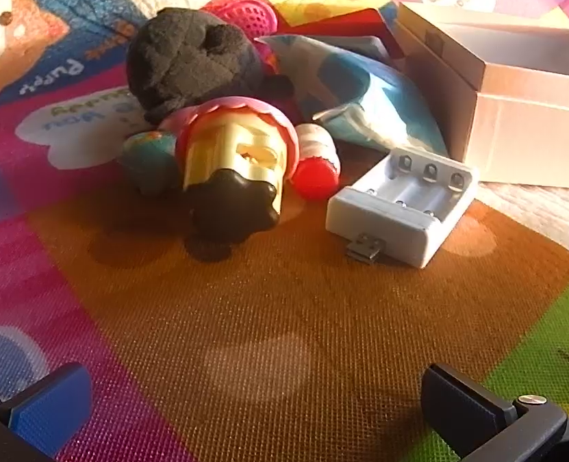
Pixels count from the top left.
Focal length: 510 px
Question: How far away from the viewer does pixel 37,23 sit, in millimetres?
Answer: 442 mm.

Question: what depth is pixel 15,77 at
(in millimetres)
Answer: 428 mm.

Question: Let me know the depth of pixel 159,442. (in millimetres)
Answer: 138 mm.

